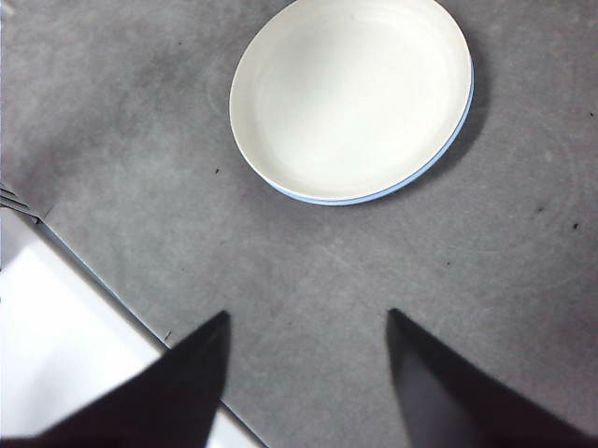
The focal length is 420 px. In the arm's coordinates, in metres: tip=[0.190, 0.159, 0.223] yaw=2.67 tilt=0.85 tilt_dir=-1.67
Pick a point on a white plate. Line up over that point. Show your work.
White plate: pixel (351, 91)
Spot straight below the gripper: (414, 370)
Gap right in the picture ≈ -0.031 m
Gap up in the picture ≈ 0.235 m
Picture right, in the arm's axes = (cos(yaw), sin(yaw)) = (cos(2.67), sin(2.67)) = (-0.891, 0.454)
Picture up, in the arm's axes = (-sin(yaw), cos(yaw)) = (-0.454, -0.891)
Move = gap right × picture right + gap up × picture up = -0.031 × (-0.891, 0.454) + 0.235 × (-0.454, -0.891) = (-0.079, -0.223) m
New position = tip + move = (0.190, 0.159) + (-0.079, -0.223) = (0.111, -0.064) m
Distance to move = √((-0.079)² + (-0.223)²) = 0.237 m
Lined up to begin with (within 0.02 m)? 0.237 ≥ 0.02, so no
